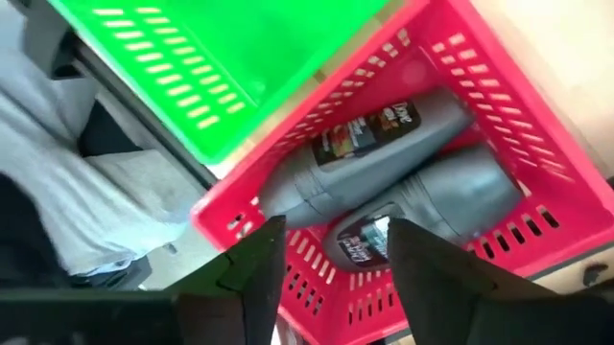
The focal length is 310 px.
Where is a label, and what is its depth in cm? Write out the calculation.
Position in the image: (355, 138)
Edge pixels: (315, 153), (417, 114)
Size in pixels = √((417 − 315)² + (153 − 114)²) = 109 px
Real size ≈ 4.9 cm
Depth = focal length × real size / size in pixels = 310 × 4.9 / 109 = 13.9 cm
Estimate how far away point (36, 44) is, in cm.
20.4
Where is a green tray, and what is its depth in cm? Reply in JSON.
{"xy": [214, 57], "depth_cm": 18.3}
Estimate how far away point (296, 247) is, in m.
0.190
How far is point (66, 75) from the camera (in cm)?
22.2
